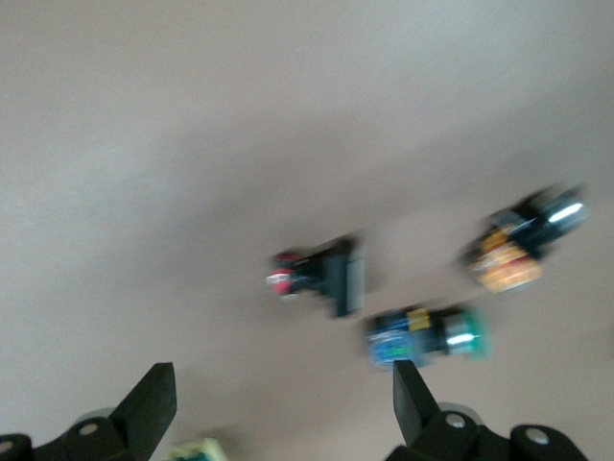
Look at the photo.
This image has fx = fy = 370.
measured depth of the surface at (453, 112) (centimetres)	23.6
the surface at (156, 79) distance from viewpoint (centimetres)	24.1
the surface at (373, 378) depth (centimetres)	31.2
